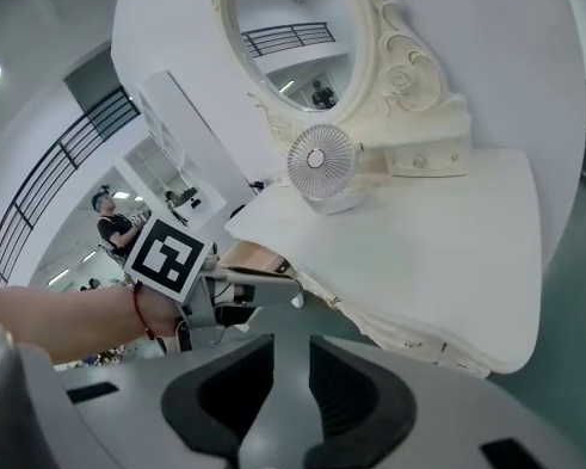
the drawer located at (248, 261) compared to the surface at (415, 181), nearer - the surface at (415, 181)
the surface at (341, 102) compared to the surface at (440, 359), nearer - the surface at (440, 359)
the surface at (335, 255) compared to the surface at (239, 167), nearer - the surface at (335, 255)
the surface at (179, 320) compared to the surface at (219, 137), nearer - the surface at (179, 320)
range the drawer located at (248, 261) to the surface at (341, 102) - 25.6 inches
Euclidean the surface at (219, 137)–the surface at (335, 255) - 54.1 inches
